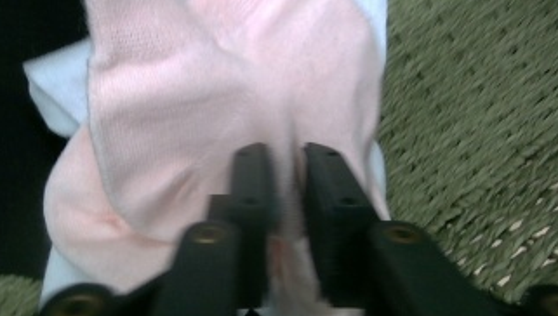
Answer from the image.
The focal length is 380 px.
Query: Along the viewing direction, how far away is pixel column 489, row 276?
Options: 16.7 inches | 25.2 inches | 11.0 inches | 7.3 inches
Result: 7.3 inches
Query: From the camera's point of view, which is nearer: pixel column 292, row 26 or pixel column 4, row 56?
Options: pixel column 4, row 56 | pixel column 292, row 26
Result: pixel column 292, row 26
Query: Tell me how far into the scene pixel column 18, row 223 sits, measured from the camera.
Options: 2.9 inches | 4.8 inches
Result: 4.8 inches
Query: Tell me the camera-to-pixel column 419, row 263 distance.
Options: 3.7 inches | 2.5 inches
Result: 2.5 inches
